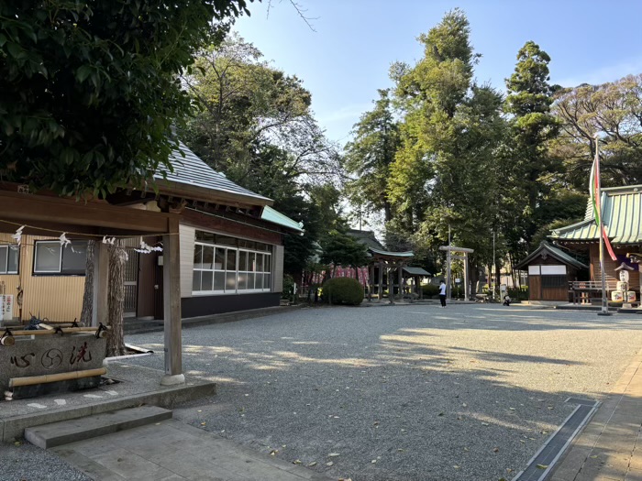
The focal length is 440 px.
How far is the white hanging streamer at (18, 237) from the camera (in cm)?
532.0
